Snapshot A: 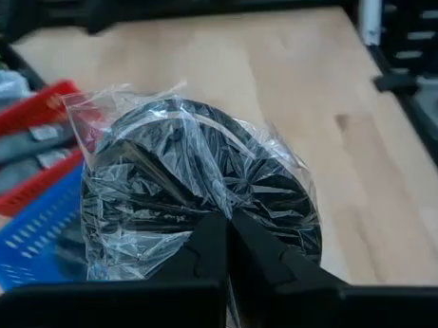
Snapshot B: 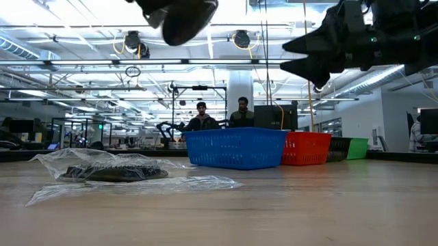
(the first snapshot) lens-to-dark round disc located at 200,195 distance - 10.7 centimeters
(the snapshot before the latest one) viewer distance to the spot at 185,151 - 11.0 centimeters
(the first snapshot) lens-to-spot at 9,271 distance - 25.1 centimeters
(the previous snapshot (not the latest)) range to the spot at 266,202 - 11.2 centimeters
